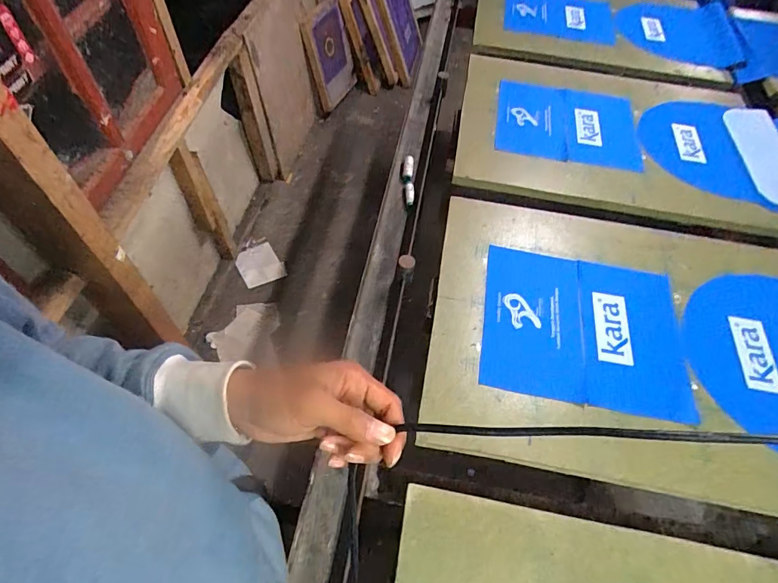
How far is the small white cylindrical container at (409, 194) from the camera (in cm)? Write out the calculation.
Endpoints: (408, 181), (411, 206)
Real span ≈ 4.4 cm
Apparent span = √((411 - 408)² + (206 - 181)²) = 25 px
Focal length ≈ 440 px
Depth = focal length × real span / apparent span = 440 × 4.4 / 25 = 77.4 cm
